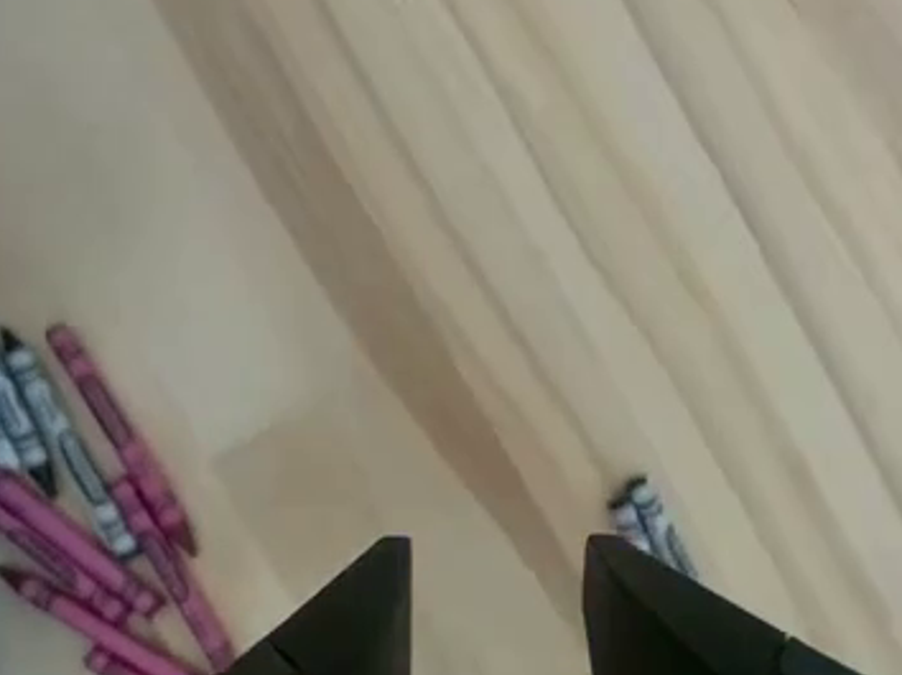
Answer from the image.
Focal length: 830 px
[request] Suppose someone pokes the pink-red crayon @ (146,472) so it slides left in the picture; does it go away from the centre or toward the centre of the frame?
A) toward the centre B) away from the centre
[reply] B)
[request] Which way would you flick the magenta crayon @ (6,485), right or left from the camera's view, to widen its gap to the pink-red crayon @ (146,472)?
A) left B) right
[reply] A)
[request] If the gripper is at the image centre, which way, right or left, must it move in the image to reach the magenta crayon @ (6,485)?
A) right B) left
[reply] B)
